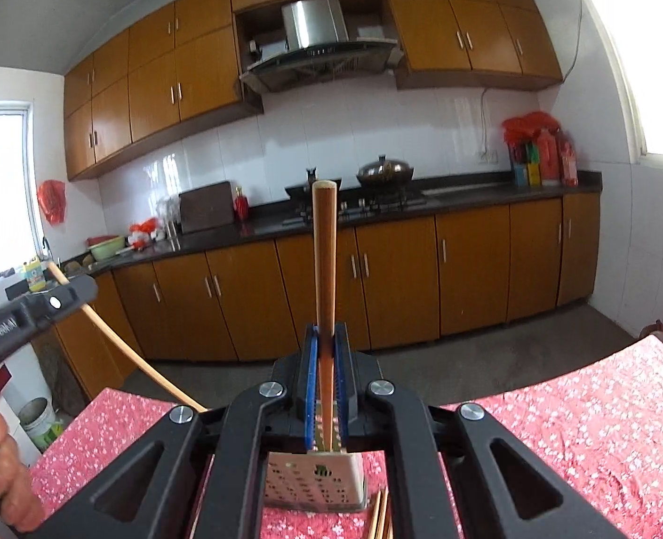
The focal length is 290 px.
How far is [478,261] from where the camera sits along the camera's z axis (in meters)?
1.304

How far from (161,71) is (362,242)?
158.5 centimetres

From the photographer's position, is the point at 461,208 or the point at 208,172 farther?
the point at 208,172

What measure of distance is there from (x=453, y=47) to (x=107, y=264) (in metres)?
2.409

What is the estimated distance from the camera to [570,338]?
1.165 metres

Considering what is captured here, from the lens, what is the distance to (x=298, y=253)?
133.5 centimetres

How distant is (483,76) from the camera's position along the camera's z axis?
48.96 inches

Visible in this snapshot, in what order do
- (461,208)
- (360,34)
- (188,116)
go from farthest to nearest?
(360,34) > (188,116) > (461,208)

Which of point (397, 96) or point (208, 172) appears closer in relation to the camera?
point (397, 96)

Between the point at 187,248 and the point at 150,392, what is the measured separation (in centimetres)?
88.1

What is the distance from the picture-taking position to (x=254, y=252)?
1.343m

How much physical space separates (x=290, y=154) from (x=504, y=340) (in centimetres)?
168.7

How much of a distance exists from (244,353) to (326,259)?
1.605 metres

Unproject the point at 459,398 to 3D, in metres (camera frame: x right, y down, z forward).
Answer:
(0.554, 0.559, 1.084)

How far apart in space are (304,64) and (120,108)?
1.251 meters

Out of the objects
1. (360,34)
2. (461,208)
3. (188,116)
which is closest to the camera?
(461,208)

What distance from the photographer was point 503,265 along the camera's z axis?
4.269 feet

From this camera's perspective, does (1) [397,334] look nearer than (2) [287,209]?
Yes

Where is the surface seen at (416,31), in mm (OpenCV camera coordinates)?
(470, -1275, 1123)

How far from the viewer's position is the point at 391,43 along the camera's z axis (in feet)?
3.601

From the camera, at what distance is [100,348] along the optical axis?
1246 millimetres

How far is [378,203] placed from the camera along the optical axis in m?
1.413

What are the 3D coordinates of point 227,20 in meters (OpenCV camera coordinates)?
(-0.590, -1.421, 1.128)
